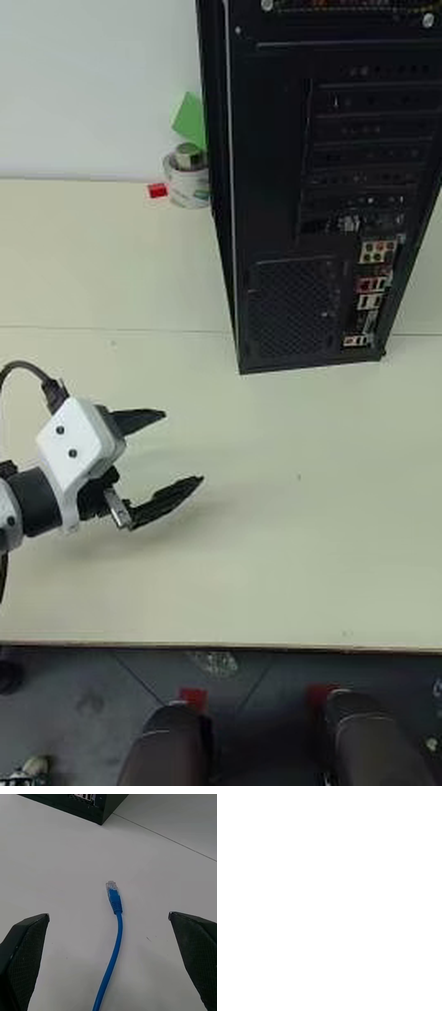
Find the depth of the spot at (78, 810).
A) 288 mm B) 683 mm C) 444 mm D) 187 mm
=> A) 288 mm
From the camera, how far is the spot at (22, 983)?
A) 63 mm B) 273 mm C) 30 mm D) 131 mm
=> A) 63 mm
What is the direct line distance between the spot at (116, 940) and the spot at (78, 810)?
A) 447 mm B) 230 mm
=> B) 230 mm
